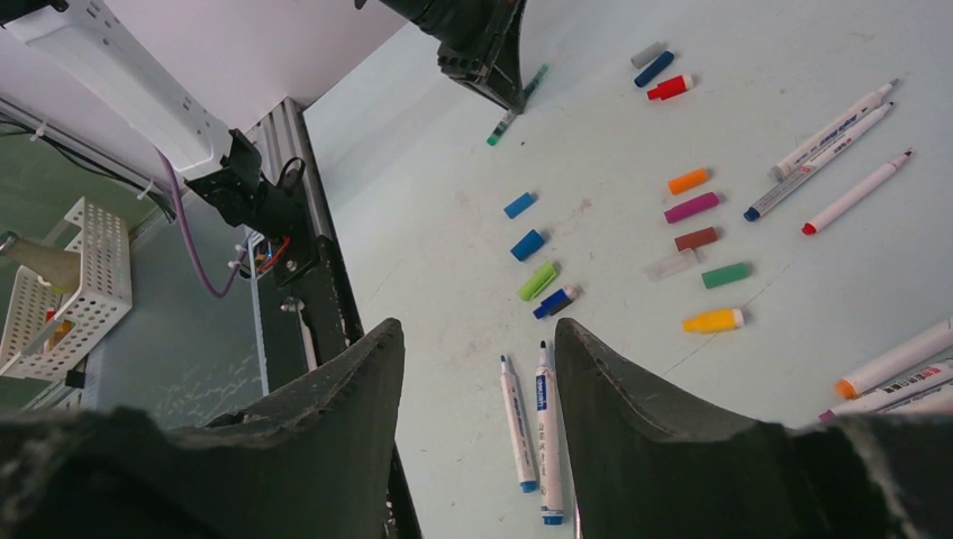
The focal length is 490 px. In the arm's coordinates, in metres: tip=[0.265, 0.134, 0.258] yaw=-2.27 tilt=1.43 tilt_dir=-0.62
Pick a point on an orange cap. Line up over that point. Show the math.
Orange cap: pixel (696, 176)
Spot straight below the gripper: (647, 452)
Error right in the image ≈ 0.079 m
Error up in the image ≈ 0.211 m
Image right, in the arm's axes = (cos(yaw), sin(yaw)) = (cos(-2.27), sin(-2.27)) = (-0.644, -0.765)
Image up, in the arm's axes = (-sin(yaw), cos(yaw)) = (0.765, -0.644)
Move = error right × image right + error up × image up = 0.079 × (-0.644, -0.765) + 0.211 × (0.765, -0.644) = (0.111, -0.196) m
Goal = tip + move = (0.265, 0.134) + (0.111, -0.196) = (0.376, -0.062) m
Length of the move = √(0.111² + (-0.196)²) = 0.225 m
Lined up before moving (within 0.02 m)? 0.225 ≥ 0.02, so no
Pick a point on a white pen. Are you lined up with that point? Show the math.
White pen: pixel (507, 381)
Spot straight below the gripper: (647, 452)
Error right in the image ≈ -0.103 m
Error up in the image ≈ 0.065 m
Image right, in the arm's axes = (cos(yaw), sin(yaw)) = (cos(-2.27), sin(-2.27)) = (-0.644, -0.765)
Image up, in the arm's axes = (-sin(yaw), cos(yaw)) = (0.765, -0.644)
Move = error right × image right + error up × image up = -0.103 × (-0.644, -0.765) + 0.065 × (0.765, -0.644) = (0.116, 0.037) m
Goal = tip + move = (0.265, 0.134) + (0.116, 0.037) = (0.381, 0.171) m
Length of the move = √(0.116² + 0.037²) = 0.122 m
Lined up (within 0.02 m)? 0.122 ≥ 0.02, so no
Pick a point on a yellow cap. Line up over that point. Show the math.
Yellow cap: pixel (719, 320)
Spot straight below the gripper: (647, 452)
Error right in the image ≈ 0.067 m
Error up in the image ≈ 0.083 m
Image right, in the arm's axes = (cos(yaw), sin(yaw)) = (cos(-2.27), sin(-2.27)) = (-0.644, -0.765)
Image up, in the arm's axes = (-sin(yaw), cos(yaw)) = (0.765, -0.644)
Move = error right × image right + error up × image up = 0.067 × (-0.644, -0.765) + 0.083 × (0.765, -0.644) = (0.020, -0.105) m
Goal = tip + move = (0.265, 0.134) + (0.020, -0.105) = (0.285, 0.029) m
Length of the move = √(0.020² + (-0.105)²) = 0.107 m
Lined up before moving (within 0.02 m)? 0.107 ≥ 0.02, so no
